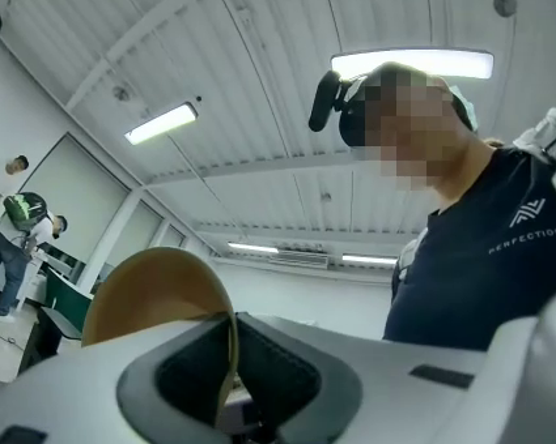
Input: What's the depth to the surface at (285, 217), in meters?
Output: 3.49 m.
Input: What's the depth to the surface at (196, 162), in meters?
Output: 2.65 m.
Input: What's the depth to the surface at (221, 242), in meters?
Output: 4.80 m.
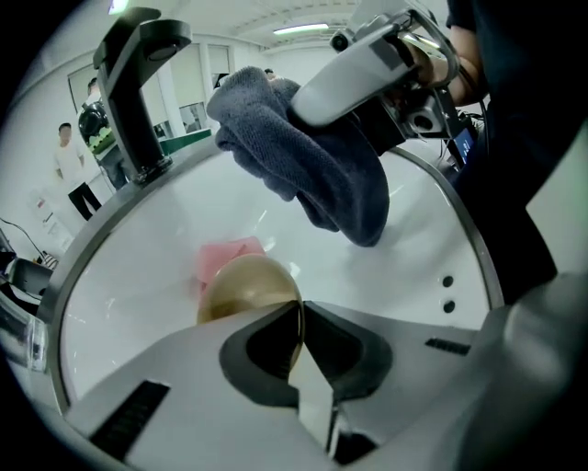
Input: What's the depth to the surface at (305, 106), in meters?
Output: 0.06 m.
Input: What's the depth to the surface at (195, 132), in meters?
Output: 1.87 m.
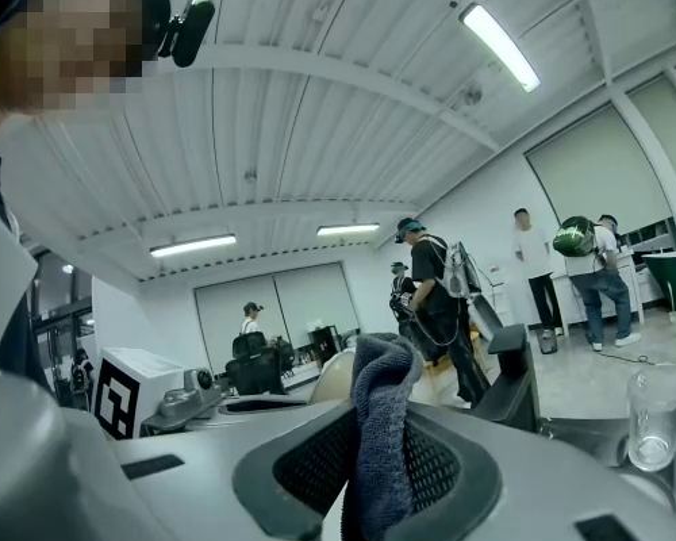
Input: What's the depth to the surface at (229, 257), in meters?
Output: 3.98 m.
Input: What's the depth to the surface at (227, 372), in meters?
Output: 1.49 m.
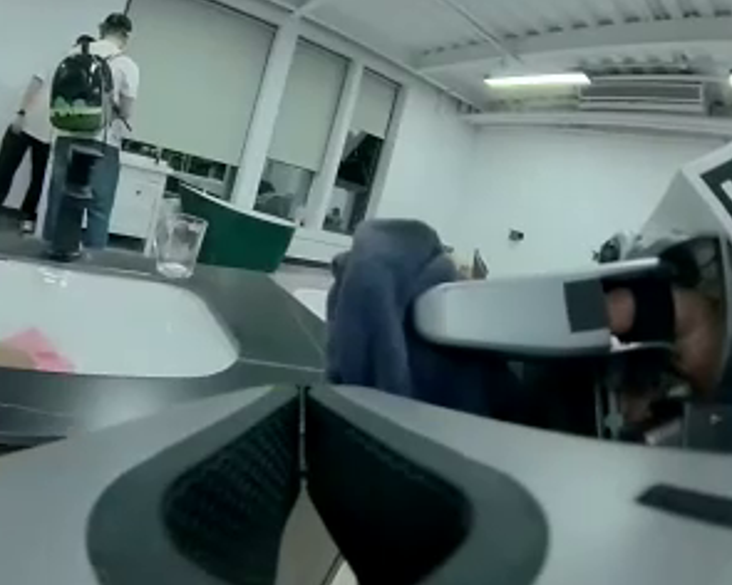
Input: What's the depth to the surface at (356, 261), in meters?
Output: 0.17 m.
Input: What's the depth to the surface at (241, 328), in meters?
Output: 0.50 m.
